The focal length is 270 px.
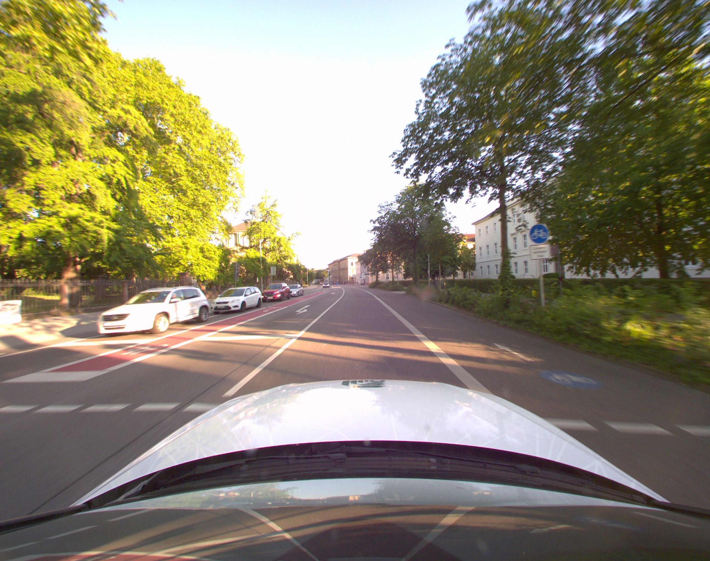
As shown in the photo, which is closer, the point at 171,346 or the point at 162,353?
the point at 162,353

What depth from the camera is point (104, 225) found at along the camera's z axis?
51.8 ft

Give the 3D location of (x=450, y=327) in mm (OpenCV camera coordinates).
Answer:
(2959, 1572, 8691)

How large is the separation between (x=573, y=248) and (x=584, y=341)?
38.4ft

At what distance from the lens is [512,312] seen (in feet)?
27.7

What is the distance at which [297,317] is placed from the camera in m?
11.8

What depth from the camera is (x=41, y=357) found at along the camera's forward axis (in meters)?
6.62

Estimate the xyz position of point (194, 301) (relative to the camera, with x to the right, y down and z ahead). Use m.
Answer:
(-7.17, 0.98, 11.52)

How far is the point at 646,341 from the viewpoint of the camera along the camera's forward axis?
476 centimetres

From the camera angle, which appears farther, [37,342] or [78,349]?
[37,342]

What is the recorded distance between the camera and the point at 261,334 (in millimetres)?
8005

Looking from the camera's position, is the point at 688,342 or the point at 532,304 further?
the point at 532,304

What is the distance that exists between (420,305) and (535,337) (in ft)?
30.4

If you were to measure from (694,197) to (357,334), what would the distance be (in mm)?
13195

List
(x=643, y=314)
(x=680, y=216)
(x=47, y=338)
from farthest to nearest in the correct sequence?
(x=680, y=216) > (x=47, y=338) > (x=643, y=314)

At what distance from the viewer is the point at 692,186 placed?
32.6ft

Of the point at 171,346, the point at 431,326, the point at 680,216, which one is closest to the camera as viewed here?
the point at 171,346

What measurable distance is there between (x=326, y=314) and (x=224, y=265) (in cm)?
2205

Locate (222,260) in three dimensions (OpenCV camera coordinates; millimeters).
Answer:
(-15149, -2016, 29202)

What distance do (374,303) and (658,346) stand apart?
14.3 metres

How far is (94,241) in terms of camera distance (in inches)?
681

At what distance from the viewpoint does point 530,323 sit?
25.0 ft

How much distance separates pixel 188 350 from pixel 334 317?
579 cm
